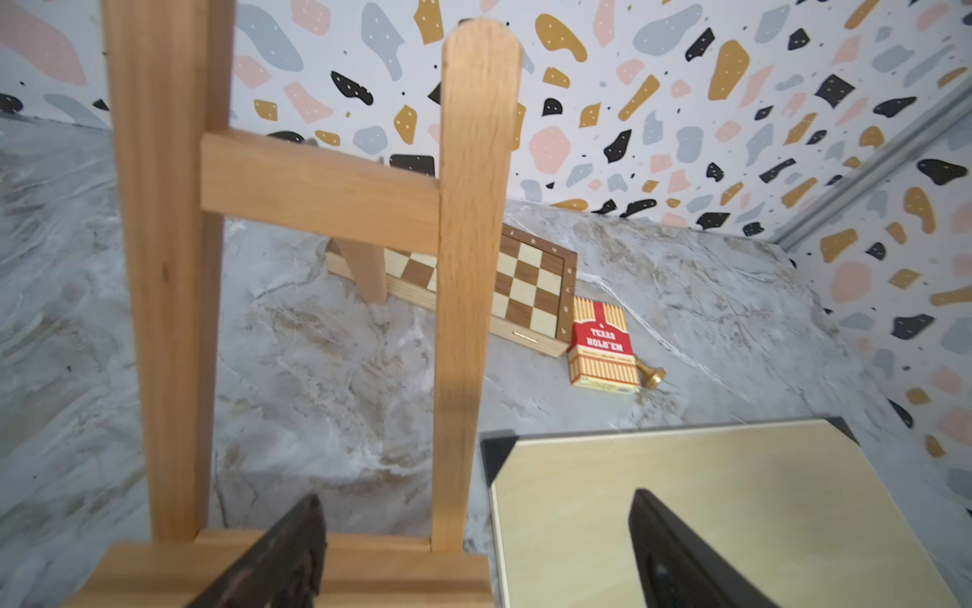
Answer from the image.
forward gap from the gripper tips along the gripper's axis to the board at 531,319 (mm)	222
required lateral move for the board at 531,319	right
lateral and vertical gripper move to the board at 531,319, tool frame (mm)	48 to the right / 64 down
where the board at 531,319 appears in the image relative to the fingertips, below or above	above
